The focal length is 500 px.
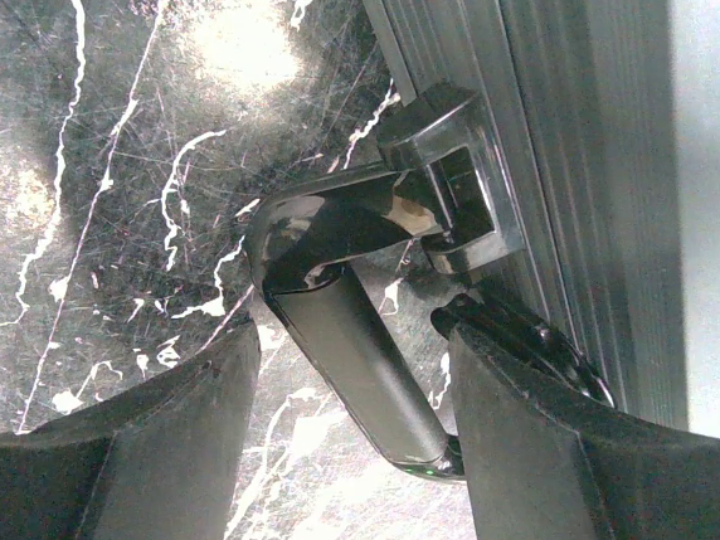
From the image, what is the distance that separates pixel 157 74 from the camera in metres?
0.112

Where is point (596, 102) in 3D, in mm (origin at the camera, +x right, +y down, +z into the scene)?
(30, -22, 63)

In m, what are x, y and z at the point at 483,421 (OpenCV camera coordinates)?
(0.027, 0.033, 0.108)

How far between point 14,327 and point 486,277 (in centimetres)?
12.8

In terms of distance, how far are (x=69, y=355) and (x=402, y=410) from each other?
9.9 centimetres

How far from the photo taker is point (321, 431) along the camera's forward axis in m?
0.182

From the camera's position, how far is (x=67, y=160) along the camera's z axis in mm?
112

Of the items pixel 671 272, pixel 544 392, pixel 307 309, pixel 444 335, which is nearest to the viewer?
pixel 671 272

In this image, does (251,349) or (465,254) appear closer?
(465,254)

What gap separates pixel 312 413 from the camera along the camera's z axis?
0.176m

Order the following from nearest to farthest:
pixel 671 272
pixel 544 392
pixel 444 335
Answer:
pixel 671 272
pixel 544 392
pixel 444 335

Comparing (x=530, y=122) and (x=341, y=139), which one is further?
(x=341, y=139)

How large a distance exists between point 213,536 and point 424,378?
103 millimetres

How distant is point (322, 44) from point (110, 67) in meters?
0.050

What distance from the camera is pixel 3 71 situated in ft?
0.331

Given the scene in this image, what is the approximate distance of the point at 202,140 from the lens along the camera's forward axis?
0.122 metres

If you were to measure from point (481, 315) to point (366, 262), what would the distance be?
40 millimetres

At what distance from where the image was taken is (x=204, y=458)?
0.099 meters

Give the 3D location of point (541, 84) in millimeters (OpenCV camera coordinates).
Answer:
(27, -27, 72)

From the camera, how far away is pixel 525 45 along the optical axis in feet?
0.231

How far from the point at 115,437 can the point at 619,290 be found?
0.267 feet

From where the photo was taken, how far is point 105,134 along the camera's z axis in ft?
0.371
